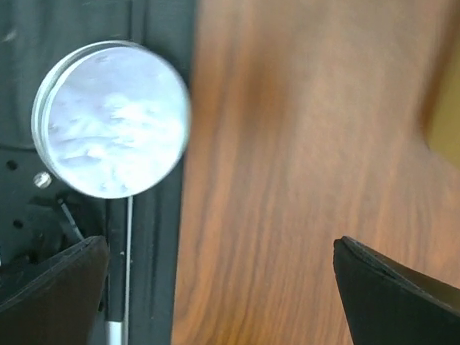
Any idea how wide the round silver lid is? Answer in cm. 8.4 cm
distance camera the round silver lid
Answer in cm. 20.7 cm
